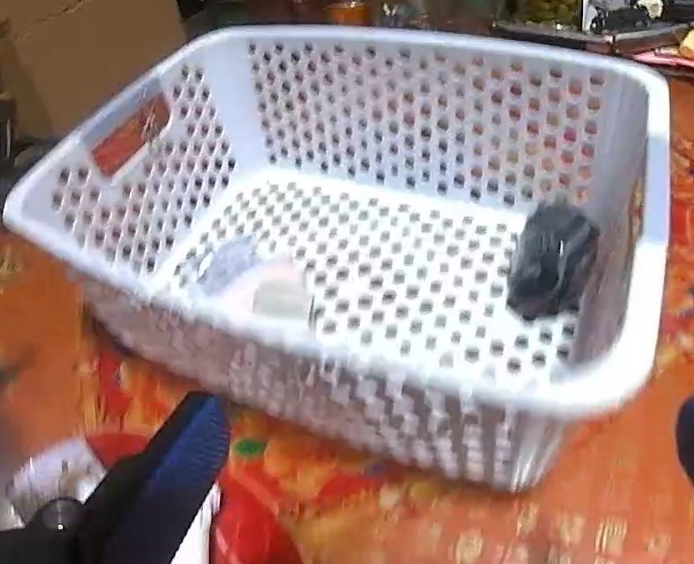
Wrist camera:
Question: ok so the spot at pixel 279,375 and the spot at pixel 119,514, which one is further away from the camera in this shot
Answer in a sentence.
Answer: I think the spot at pixel 279,375.

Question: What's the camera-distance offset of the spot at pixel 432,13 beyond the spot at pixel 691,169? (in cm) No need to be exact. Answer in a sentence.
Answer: It's 13 centimetres deeper.

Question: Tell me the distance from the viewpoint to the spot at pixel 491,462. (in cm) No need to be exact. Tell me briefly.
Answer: Approximately 20 centimetres.

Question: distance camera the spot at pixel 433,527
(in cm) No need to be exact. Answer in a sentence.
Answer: It's 23 centimetres away.

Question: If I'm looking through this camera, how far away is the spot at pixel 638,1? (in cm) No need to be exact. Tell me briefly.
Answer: 50 centimetres, roughly.

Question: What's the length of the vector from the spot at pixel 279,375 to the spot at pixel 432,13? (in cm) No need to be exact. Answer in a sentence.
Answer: My estimate is 43 centimetres.

